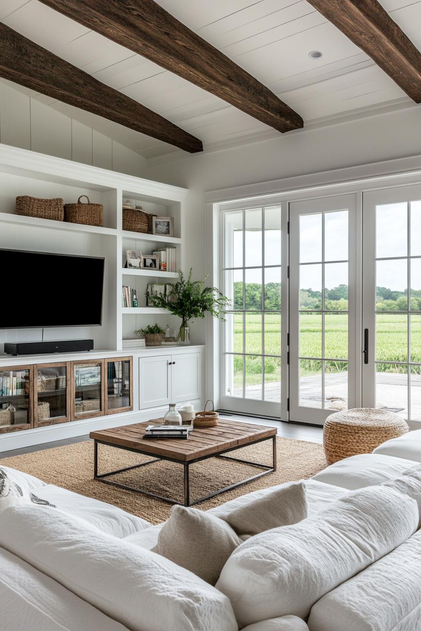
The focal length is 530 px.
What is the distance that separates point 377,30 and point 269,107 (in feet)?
4.75

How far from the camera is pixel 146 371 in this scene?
5273 mm

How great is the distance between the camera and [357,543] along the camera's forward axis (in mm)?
1129

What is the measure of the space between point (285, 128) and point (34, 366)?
3.17 meters

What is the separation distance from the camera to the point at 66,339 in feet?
17.1

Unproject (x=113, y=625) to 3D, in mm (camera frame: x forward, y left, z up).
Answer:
(886, 162, -519)

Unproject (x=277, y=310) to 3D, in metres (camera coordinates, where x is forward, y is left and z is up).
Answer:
(5.35, -0.68, 0.05)

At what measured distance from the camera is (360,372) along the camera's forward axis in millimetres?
4762

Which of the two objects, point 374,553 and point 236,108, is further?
point 236,108

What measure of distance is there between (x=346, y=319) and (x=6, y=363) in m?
2.97

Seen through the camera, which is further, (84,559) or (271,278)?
(271,278)

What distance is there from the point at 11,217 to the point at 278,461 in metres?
2.95

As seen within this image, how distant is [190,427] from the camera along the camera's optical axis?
3.47 m

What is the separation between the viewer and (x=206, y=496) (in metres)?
3.19

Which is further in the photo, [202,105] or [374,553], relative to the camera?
[202,105]

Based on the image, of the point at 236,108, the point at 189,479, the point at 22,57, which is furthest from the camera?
the point at 236,108

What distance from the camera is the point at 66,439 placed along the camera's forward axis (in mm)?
4699

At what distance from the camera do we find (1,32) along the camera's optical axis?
4090 mm

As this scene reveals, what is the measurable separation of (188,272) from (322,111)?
2.25 metres

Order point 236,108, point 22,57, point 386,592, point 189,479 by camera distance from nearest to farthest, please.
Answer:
point 386,592 → point 189,479 → point 22,57 → point 236,108

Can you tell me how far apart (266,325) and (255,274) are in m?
0.54

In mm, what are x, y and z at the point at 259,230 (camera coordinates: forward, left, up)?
(5531, -508, 886)

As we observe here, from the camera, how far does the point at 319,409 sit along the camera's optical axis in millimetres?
5066
